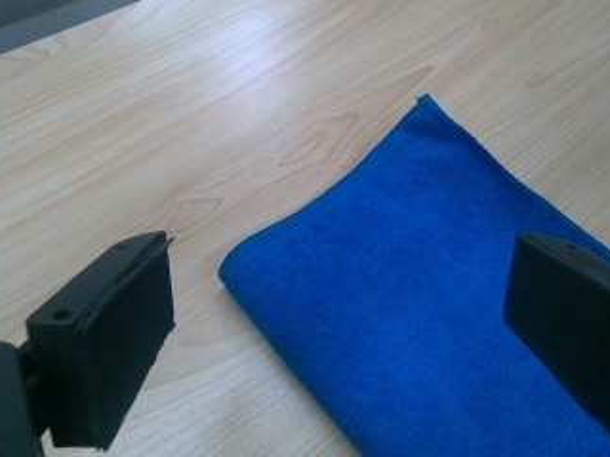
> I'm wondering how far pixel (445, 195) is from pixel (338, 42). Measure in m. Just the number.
0.143
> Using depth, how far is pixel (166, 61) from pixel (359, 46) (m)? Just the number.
0.130
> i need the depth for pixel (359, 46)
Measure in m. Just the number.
0.285
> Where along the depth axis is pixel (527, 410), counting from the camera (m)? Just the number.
0.164
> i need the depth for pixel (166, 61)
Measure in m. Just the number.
0.267
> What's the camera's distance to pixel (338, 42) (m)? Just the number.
0.286
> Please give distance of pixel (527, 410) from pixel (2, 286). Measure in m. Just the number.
0.228
